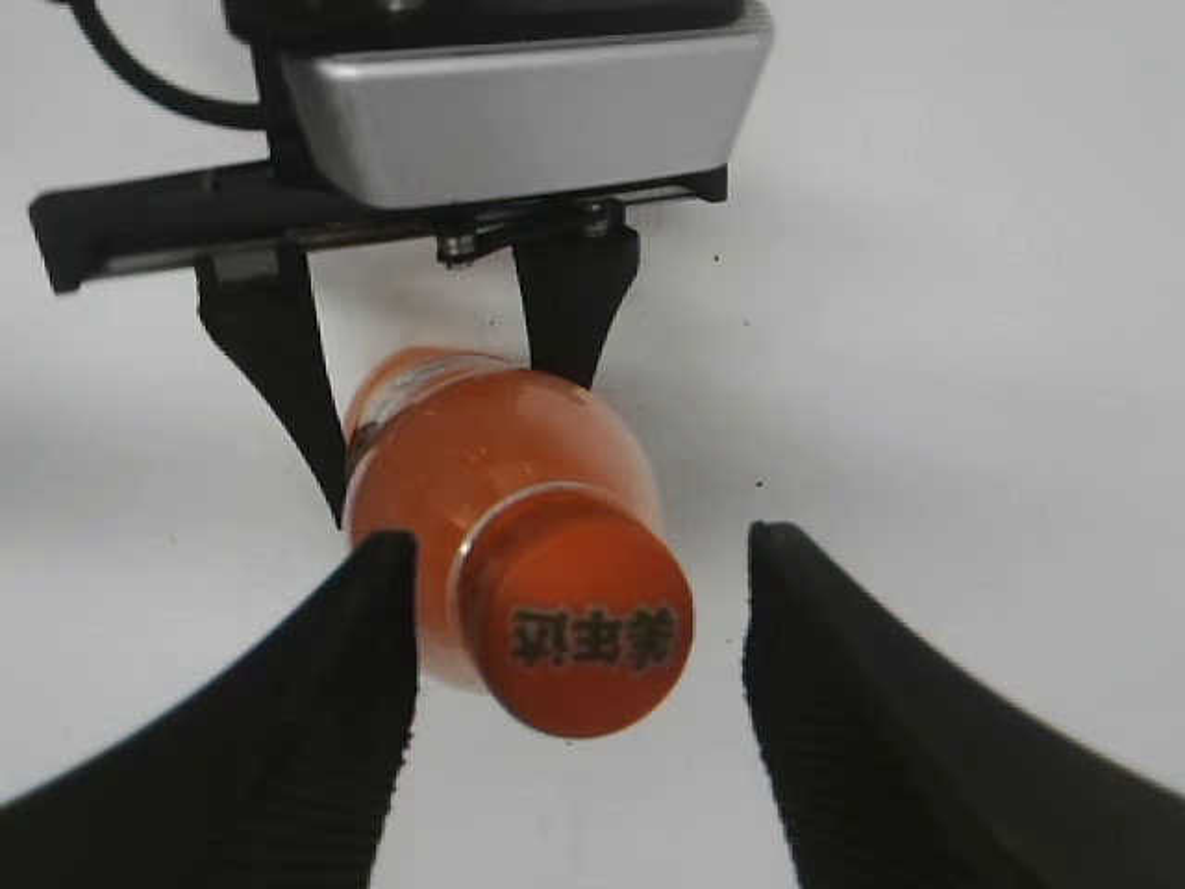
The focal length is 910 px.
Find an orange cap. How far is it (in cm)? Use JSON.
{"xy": [574, 601], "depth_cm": 11.5}
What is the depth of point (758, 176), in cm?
37.5
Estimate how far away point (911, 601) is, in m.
0.408
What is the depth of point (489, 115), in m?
0.136
